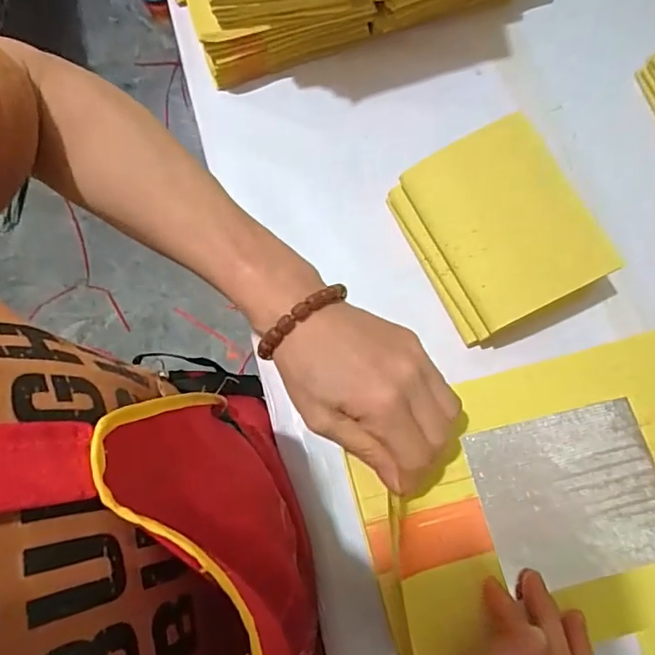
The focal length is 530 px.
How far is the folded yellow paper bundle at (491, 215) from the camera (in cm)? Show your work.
Opposite edges: (455, 141), (547, 306)
True size ≈ 15.2 cm
Size in the image = sqrt((547 - 455)^2 + (306 - 141)^2) = 189 px
Depth = focal length * true size / size in the image = 530 * 15.2 / 189 = 42.6 cm
